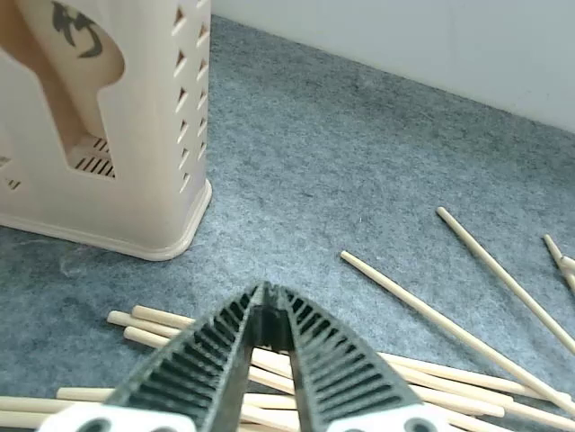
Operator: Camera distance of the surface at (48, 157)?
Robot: 17.9 cm
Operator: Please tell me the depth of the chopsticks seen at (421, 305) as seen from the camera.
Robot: 22.8 cm
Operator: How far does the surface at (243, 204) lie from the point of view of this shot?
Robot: 26.3 cm
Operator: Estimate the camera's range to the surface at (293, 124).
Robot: 33.2 cm
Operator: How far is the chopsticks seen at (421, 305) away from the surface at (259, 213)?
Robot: 11.2 cm
